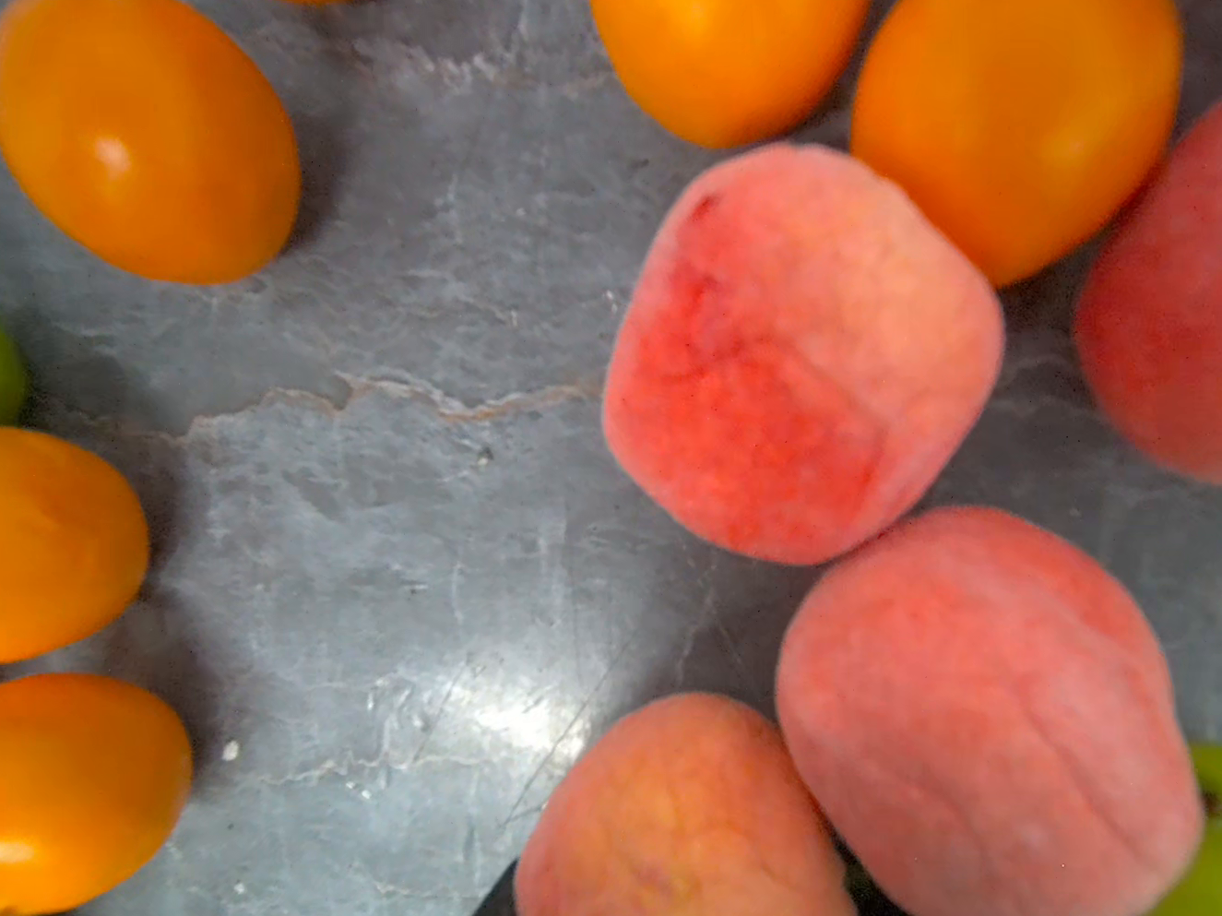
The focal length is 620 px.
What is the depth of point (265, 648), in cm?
10.8
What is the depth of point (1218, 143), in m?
0.061
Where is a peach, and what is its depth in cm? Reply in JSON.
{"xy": [810, 341], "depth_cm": 5.6}
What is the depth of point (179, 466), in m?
0.106
